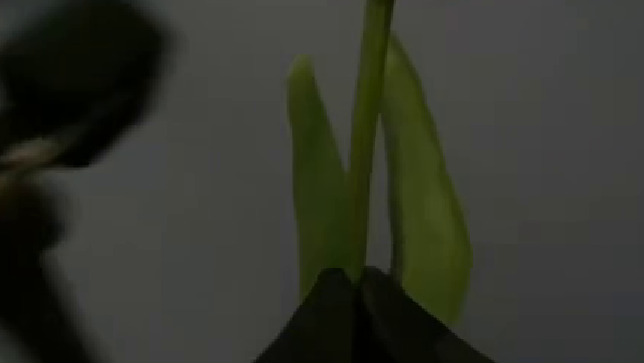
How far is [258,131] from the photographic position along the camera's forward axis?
0.31 m

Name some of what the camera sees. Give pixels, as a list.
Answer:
- leaves (423,217)

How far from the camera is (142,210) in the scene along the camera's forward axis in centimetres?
33.3

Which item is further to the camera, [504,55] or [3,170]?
[504,55]

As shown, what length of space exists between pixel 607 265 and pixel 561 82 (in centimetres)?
9.3

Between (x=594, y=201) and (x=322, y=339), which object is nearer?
(x=322, y=339)

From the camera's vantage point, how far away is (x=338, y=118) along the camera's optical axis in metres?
0.29

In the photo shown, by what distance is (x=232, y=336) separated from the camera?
10.73 inches

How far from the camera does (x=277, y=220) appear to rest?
287mm

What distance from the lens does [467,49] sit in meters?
0.28

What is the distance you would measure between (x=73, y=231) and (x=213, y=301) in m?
0.14

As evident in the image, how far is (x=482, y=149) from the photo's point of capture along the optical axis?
0.25 m

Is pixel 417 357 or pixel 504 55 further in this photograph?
pixel 504 55

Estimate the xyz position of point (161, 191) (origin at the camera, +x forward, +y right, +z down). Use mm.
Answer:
(331, -111, 7)

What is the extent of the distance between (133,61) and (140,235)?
230 millimetres

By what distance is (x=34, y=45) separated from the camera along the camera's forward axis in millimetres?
111

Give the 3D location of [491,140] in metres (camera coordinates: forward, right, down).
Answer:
(0.252, 0.087, -0.021)

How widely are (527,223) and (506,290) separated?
0.03 metres
